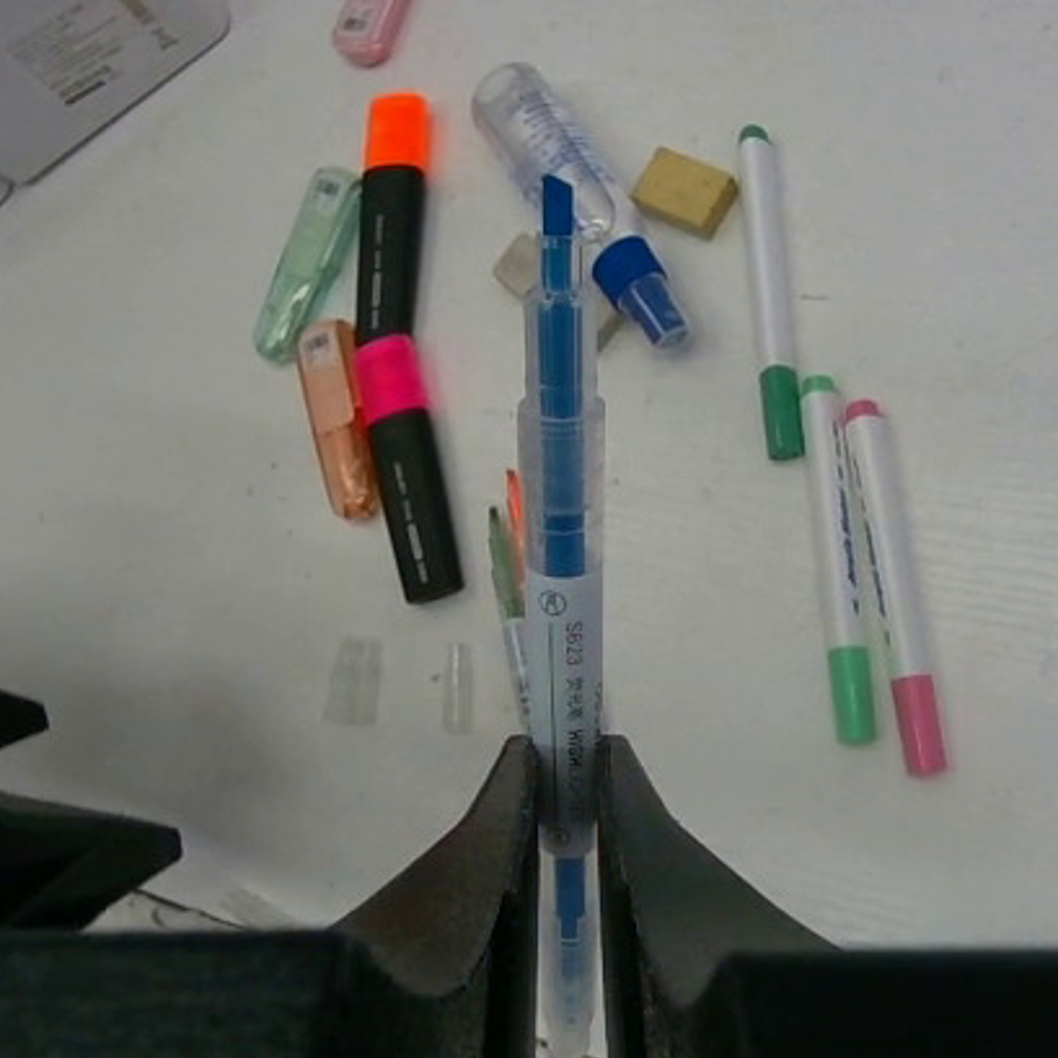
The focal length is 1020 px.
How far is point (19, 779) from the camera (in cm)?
46.1
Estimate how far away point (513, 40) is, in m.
0.41
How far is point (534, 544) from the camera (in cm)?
12.3
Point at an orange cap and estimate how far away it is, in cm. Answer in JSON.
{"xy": [397, 122], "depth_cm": 41.1}
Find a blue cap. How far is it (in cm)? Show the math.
Location: (627, 270)
Edge pixels: (611, 247), (677, 346)
Size in pixels = √((677 − 611)² + (346 − 247)²) = 119 px
Real size ≈ 4.2 cm
Depth = focal length × real size ÷ size in pixels = 1020 × 4.2 ÷ 119 = 36.0 cm
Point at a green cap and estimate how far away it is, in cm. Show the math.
Location: (782, 417)
Edge pixels: (776, 365), (785, 458)
Size in pixels = √((785 − 776)² + (458 − 365)²) = 93 px
Real size ≈ 3.2 cm
Depth = focal length × real size ÷ size in pixels = 1020 × 3.2 ÷ 93 = 35.1 cm
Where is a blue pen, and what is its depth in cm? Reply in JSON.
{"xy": [557, 417], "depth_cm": 11.4}
